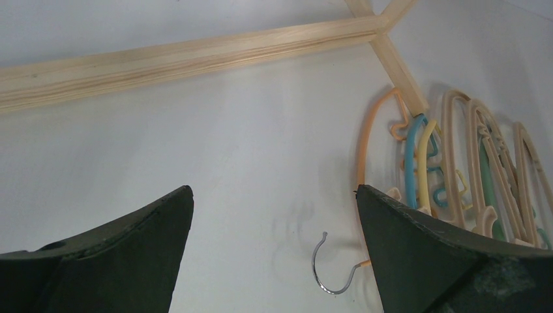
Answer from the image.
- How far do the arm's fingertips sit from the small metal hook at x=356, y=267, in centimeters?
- 19.2 cm
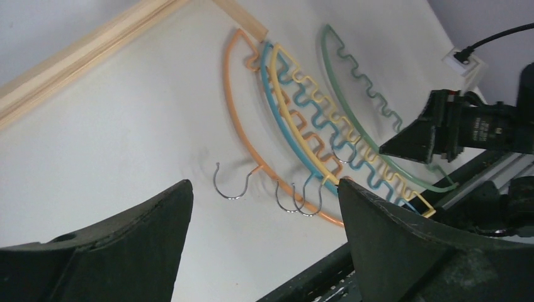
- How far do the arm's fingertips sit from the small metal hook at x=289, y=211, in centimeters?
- 26.4 cm
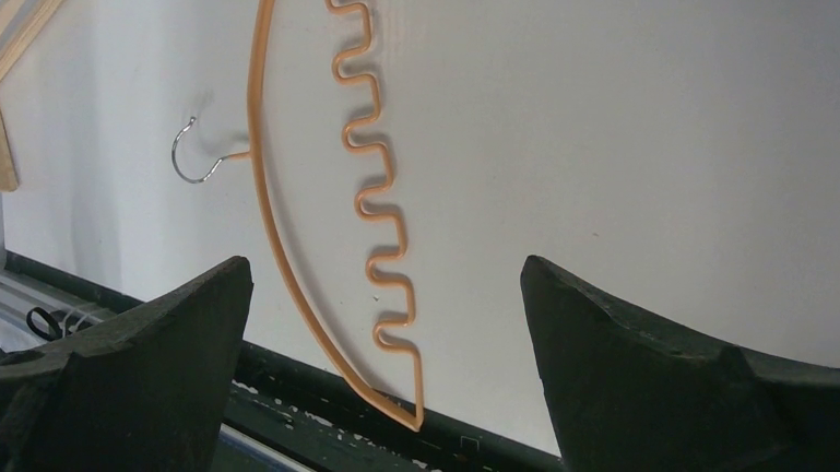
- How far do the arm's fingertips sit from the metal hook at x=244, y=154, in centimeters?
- 26.7 cm
